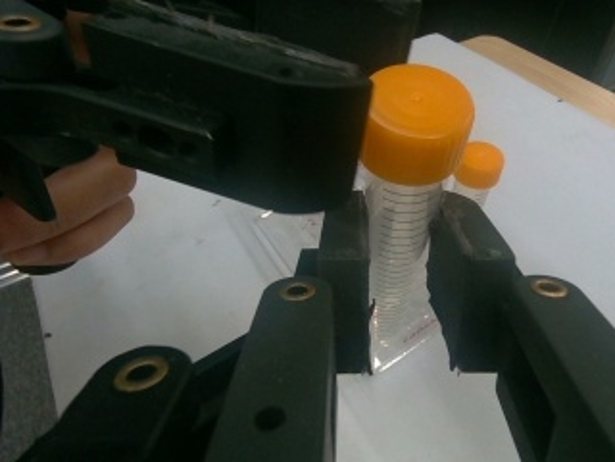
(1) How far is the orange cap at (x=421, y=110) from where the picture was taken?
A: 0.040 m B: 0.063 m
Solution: B
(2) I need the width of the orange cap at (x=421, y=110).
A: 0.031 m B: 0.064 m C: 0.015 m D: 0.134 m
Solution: C
